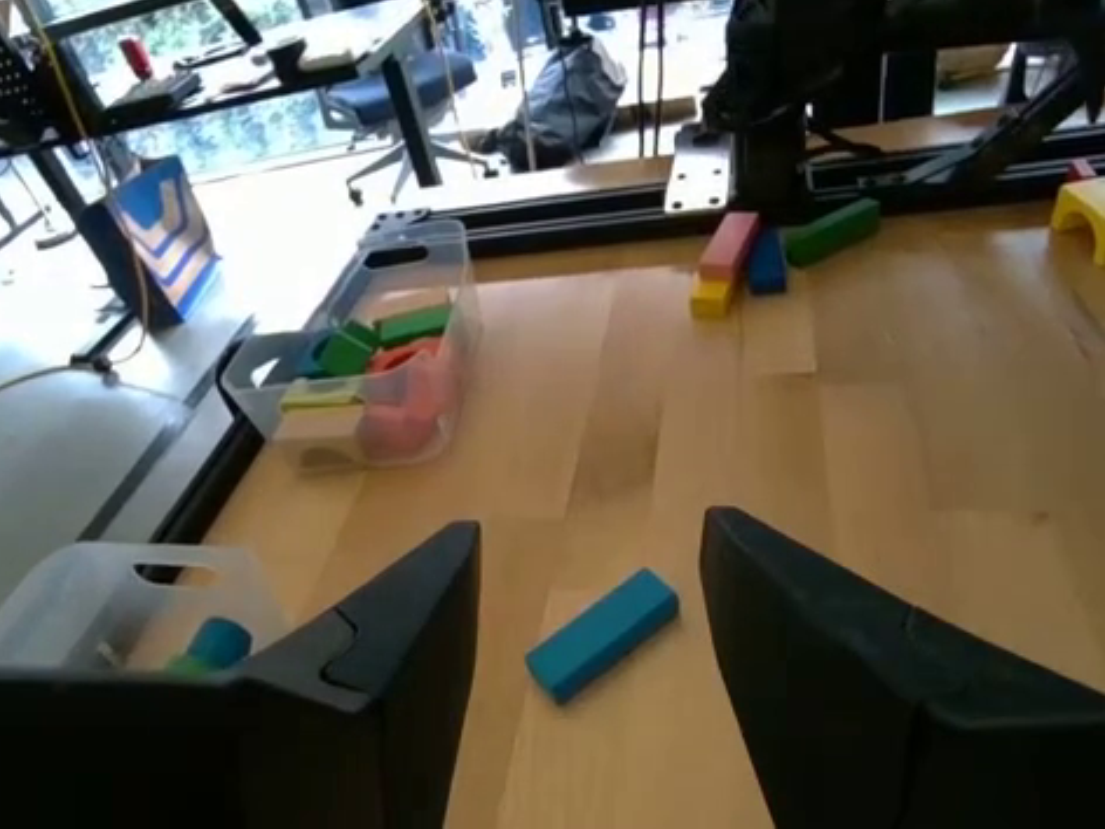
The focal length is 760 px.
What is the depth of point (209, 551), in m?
0.366
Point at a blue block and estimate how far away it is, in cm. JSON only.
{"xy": [602, 635], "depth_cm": 35.2}
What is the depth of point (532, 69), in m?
3.011
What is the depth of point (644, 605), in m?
0.358
